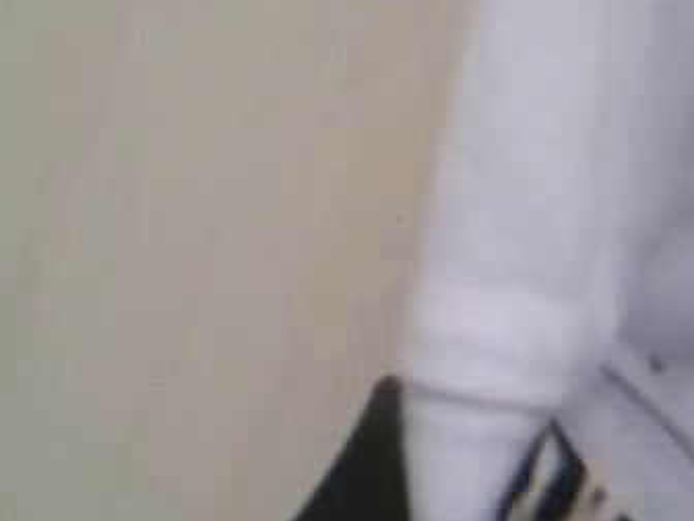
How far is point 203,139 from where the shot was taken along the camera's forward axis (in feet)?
0.676

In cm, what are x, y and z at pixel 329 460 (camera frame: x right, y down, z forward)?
(-0.3, 3.7, 19.7)

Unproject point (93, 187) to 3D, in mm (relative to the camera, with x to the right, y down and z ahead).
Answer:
(-54, -16, 224)

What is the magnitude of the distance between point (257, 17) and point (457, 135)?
0.165 ft

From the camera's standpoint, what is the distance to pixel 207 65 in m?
0.204

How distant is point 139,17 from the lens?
0.696 feet

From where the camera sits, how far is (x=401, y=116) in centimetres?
18.0

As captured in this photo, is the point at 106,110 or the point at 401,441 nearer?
the point at 401,441

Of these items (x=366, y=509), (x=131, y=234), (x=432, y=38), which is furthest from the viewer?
(x=131, y=234)

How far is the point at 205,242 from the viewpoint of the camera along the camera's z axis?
0.208 meters

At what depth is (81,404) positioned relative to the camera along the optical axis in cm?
23.2

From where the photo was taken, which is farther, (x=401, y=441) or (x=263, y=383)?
(x=263, y=383)

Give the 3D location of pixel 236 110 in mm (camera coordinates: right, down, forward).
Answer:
(-22, -29, 201)

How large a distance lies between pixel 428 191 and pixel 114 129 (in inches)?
3.03

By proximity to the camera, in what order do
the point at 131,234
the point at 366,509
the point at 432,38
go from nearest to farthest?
the point at 366,509 → the point at 432,38 → the point at 131,234

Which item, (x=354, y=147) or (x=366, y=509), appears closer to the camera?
(x=366, y=509)

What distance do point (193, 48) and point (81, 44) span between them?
3.1 centimetres

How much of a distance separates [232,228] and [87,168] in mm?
41

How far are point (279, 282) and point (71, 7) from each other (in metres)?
0.078

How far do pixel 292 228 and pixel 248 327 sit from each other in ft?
0.074

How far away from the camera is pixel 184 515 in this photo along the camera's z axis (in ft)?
0.718

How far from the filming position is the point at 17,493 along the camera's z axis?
0.808 ft

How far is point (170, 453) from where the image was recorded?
0.219 metres
